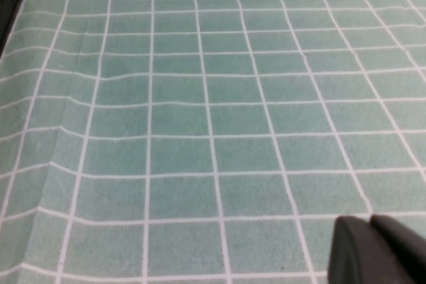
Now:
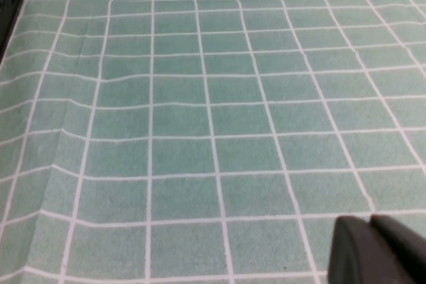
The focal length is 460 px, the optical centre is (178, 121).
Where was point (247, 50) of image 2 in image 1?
[247, 51]
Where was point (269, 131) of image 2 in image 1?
[268, 132]
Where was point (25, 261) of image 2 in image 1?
[22, 258]
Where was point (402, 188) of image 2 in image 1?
[400, 190]
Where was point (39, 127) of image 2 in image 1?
[37, 124]
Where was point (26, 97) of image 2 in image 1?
[25, 94]
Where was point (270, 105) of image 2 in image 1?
[269, 106]
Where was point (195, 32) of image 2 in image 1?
[195, 31]
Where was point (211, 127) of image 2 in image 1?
[210, 126]
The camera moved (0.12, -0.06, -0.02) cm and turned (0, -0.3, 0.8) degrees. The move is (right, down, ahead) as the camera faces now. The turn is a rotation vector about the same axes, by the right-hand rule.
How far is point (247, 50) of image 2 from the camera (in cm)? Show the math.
Same point in image 1: (247, 51)
Lens distortion: small
Corrected for the turn = (247, 51) rotated by (0, 0.3, -0.8) degrees = (248, 50)
Shift in x = 248 - 247 = 1 px, too small to triangulate
Depth ≈ 44.6 cm
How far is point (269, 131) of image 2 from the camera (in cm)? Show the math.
Same point in image 1: (268, 132)
Lens distortion: small
Corrected for the turn = (268, 132) rotated by (0, 0.3, -0.8) degrees = (271, 131)
Shift in x = 271 - 269 = 2 px, too small to triangulate
Depth ≈ 35.9 cm
